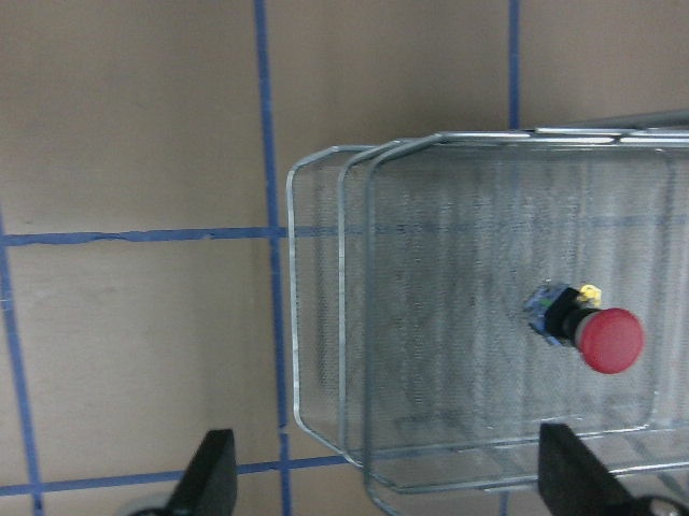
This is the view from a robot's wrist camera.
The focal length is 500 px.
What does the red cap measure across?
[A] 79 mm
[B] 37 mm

B

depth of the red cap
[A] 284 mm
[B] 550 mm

A

